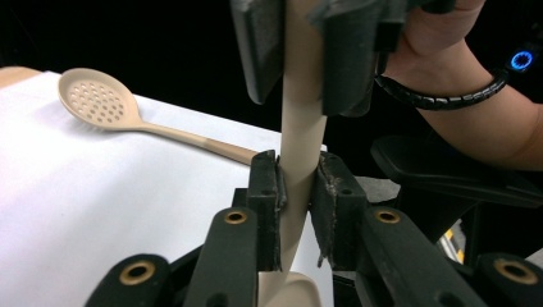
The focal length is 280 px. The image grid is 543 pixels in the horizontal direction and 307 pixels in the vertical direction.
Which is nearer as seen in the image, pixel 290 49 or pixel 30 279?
pixel 290 49

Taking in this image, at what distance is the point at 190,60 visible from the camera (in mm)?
1110

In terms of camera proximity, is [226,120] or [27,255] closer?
[27,255]

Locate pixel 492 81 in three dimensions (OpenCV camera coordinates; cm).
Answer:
(19.2, -6.3, 23.9)

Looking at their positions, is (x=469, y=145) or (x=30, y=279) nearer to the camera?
(x=30, y=279)

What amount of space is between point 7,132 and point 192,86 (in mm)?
866

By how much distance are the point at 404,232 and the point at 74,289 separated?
26.0cm

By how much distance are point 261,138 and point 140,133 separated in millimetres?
182

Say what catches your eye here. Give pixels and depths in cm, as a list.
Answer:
- slotted spoon (101, 101): 39.2 cm

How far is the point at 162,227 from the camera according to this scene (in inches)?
11.24

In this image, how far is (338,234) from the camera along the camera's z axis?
0.079 metres

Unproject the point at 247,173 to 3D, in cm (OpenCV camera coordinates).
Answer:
(-3.2, 2.7, 38.1)

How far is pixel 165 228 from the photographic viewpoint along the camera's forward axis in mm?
286

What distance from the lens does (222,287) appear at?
5.0 centimetres

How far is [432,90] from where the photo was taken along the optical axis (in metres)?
0.240

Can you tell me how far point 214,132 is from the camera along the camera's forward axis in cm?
43.8

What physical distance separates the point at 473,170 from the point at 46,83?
0.618m

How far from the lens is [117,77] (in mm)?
1197
